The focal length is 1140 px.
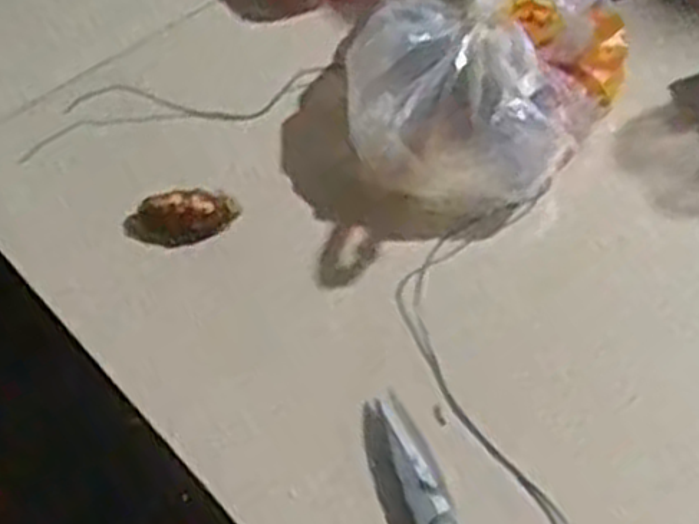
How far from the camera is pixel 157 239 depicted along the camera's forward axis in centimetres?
69.2

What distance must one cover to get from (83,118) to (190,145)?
0.08 m

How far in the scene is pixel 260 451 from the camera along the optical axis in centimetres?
60.0

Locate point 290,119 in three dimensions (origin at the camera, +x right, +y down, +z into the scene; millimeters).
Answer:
(-39, -93, 748)

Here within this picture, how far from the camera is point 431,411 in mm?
609

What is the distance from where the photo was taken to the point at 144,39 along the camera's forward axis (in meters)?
0.80

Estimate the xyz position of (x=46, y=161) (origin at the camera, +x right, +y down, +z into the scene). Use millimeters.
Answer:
(-197, -65, 738)

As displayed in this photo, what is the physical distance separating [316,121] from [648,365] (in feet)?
0.87

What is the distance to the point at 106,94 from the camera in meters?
0.76

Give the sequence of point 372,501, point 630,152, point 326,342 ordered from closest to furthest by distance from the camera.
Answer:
point 372,501, point 326,342, point 630,152

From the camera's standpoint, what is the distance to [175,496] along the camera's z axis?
1.960 feet

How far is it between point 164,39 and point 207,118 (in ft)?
0.29

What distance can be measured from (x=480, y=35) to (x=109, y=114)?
0.819 ft

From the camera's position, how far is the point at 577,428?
1.957 feet

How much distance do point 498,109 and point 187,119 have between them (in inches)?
8.45

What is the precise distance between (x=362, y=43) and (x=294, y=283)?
0.17 m

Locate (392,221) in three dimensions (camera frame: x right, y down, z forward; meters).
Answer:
(0.026, -0.024, 0.683)

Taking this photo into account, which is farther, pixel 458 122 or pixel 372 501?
pixel 458 122

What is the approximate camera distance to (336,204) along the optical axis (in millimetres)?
693

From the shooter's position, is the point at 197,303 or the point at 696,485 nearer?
the point at 696,485

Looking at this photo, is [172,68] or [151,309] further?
[172,68]

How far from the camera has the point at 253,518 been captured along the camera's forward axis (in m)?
0.58

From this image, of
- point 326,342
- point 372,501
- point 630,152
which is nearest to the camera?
point 372,501
